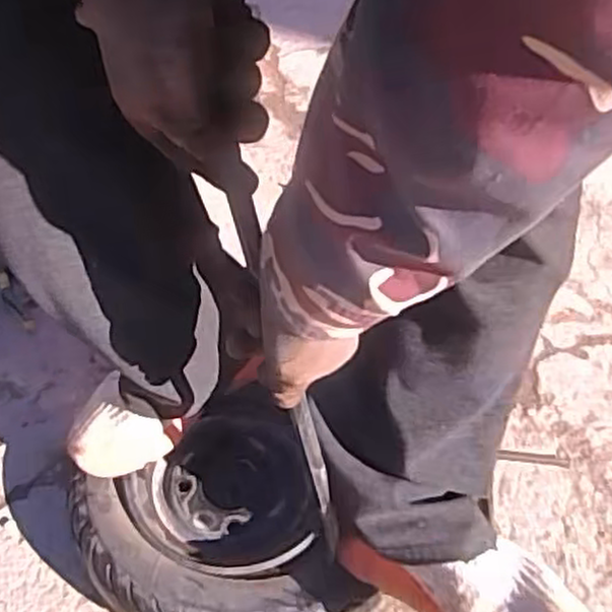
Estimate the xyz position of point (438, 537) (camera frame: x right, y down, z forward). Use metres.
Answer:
(0.104, 0.191, 0.653)

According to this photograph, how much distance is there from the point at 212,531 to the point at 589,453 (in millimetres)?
425

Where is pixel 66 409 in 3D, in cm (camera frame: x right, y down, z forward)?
(-30.2, 13.0, 90.6)

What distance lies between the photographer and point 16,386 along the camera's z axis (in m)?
0.927

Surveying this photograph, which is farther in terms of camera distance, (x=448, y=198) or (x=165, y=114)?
(x=165, y=114)

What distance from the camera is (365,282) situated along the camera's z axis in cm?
40.7

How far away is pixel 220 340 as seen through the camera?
71.3 centimetres

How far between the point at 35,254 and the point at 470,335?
0.312 meters

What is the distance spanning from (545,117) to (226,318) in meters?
0.458

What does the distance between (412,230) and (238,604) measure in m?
0.449

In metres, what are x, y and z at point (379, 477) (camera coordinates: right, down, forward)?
(0.056, 0.142, 0.646)

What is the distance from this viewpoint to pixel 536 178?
1.016 ft

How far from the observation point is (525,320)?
0.544 meters

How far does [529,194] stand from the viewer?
0.319 metres

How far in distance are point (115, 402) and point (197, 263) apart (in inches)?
7.85

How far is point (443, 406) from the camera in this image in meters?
0.598

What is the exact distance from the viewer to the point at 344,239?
0.386m

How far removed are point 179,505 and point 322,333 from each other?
38.9 centimetres

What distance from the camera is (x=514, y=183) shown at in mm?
311
